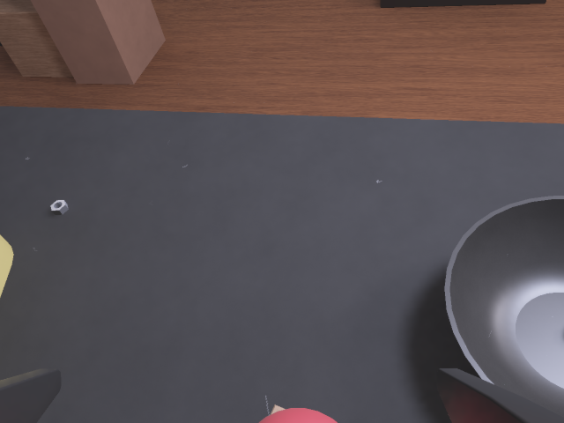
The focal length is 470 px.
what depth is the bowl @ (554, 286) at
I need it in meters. Maybe 0.320 m.
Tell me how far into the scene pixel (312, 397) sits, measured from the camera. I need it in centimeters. About 30.2 cm from the camera.
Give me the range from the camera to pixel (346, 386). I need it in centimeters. Maybe 30.3 cm.
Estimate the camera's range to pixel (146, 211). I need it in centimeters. Roughly 43.3 cm.
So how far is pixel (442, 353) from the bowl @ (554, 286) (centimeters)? Straight line: 9.2 cm.
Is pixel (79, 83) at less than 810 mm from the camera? Nope.
